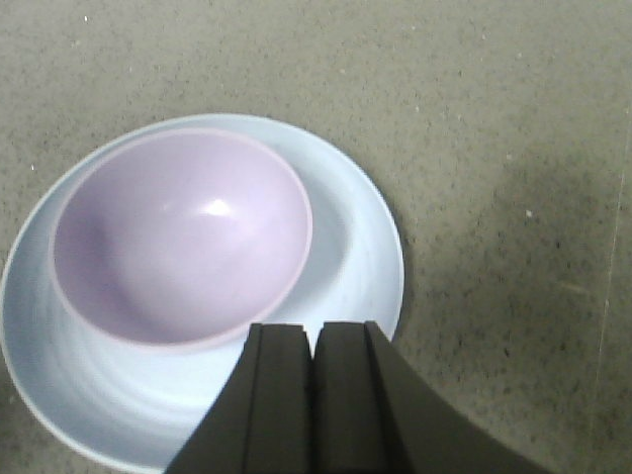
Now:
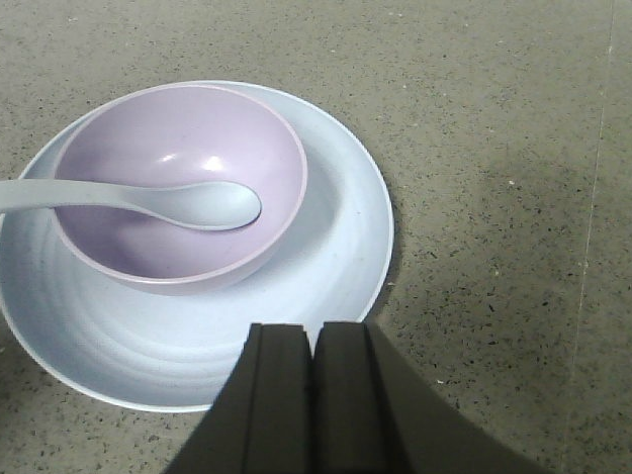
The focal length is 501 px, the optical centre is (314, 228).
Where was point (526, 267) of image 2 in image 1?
[544, 309]
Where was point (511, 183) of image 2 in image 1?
[529, 215]
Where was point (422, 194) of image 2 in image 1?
[434, 227]
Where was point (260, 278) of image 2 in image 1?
hidden
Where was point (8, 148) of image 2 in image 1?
[14, 186]
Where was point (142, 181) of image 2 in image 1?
[146, 225]
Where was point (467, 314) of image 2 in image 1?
[482, 363]
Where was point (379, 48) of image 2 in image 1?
[391, 65]
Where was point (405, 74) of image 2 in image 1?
[418, 94]
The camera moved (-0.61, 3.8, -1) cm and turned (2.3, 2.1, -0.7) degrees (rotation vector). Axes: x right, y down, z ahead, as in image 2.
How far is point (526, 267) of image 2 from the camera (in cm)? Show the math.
In image 1: (544, 309)
Lens distortion: small
Corrected for the turn = (544, 309) rotated by (-2.3, -2.1, 0.7) degrees = (523, 331)
Shift in y = 331 - 267 = 64 px
Pixels from centre = 331 - 228 = 103 px
Depth = (focal length * move down - pixels from centre * move ahead) / shift = (501 * 3.8 - 103 * (-1)) / 64 = (1903.8 - (-103)) / 64 = 2006.8 / 64 = 31.4 cm
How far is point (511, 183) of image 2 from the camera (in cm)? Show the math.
In image 1: (529, 215)
Lens distortion: small
Corrected for the turn = (529, 215) rotated by (-2.3, -2.1, 0.7) degrees = (508, 238)
Shift in y = 238 - 183 = 55 px
Pixels from centre = 238 - 228 = 10 px
Depth = (focal length * move down - pixels from centre * move ahead) / shift = (501 * 3.8 - 10 * (-1)) / 55 = (1903.8 - (-10)) / 55 = 1913.8 / 55 = 34.8 cm
